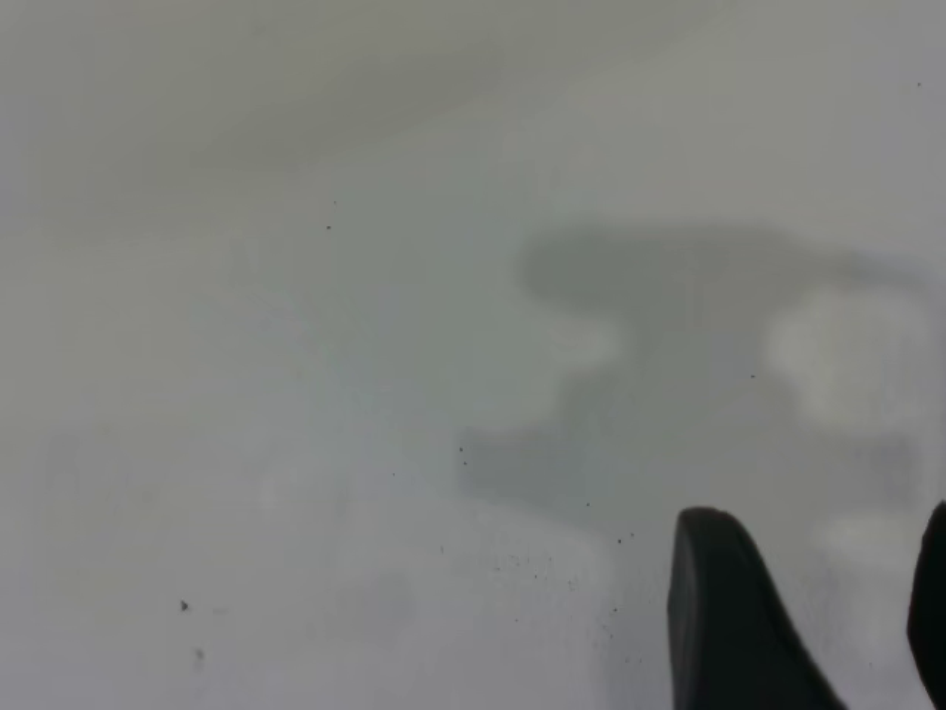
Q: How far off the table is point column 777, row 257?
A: 0.0 centimeters
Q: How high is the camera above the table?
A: 33.5 centimeters
